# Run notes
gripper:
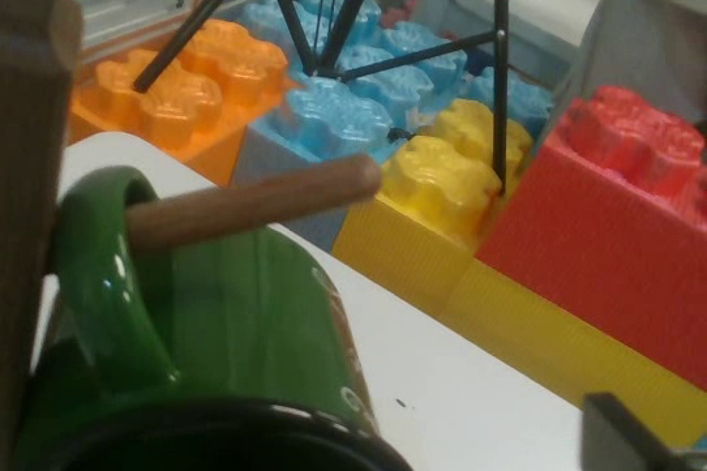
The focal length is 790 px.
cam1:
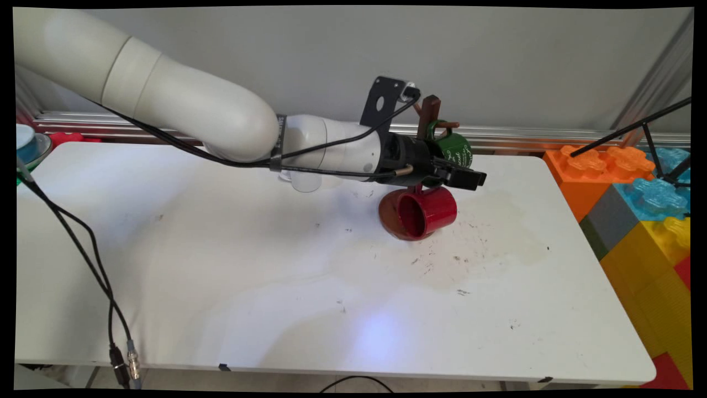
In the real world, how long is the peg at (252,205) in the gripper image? about 4.6cm
